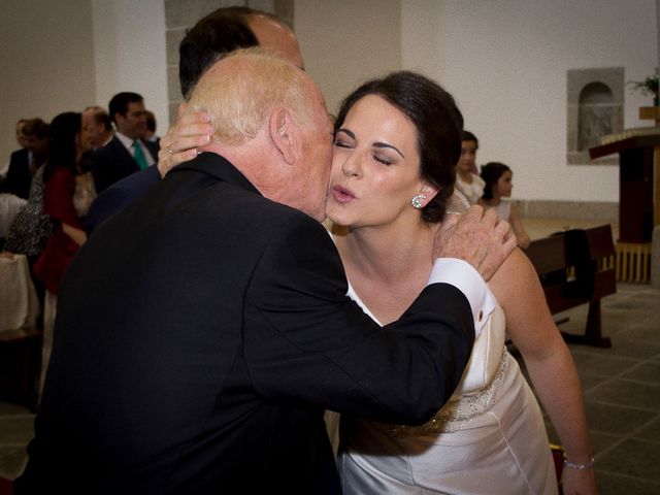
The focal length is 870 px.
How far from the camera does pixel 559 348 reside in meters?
2.19

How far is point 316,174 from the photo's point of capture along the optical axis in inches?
60.8

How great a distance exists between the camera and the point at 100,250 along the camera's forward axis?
1.41 meters

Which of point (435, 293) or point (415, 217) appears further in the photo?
point (415, 217)

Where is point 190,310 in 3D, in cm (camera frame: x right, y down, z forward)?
(-20, 9, 127)

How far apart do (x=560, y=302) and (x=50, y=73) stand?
8.87 m

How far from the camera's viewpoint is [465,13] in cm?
1389

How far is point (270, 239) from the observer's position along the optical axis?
4.21ft

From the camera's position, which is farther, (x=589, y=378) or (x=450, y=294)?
(x=589, y=378)

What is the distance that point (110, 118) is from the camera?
6.34 metres

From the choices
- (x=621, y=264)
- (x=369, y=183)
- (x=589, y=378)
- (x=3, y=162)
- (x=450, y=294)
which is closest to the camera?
(x=450, y=294)

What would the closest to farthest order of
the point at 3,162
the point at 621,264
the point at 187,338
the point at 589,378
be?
the point at 187,338
the point at 589,378
the point at 621,264
the point at 3,162

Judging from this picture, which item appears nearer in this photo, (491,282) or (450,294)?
(450,294)

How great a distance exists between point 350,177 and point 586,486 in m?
1.02

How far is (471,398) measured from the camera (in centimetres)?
214

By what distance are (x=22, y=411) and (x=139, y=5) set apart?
7.64 m

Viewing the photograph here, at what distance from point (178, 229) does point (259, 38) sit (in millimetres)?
1267

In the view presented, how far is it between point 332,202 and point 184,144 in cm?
50

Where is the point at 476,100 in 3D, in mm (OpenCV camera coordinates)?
(2362, -2362, 14023)

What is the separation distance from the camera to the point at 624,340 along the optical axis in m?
6.47

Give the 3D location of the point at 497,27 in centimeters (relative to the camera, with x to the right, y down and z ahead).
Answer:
(262, -344, 1364)

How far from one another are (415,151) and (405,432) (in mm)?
671

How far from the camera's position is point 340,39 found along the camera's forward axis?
12.2 metres
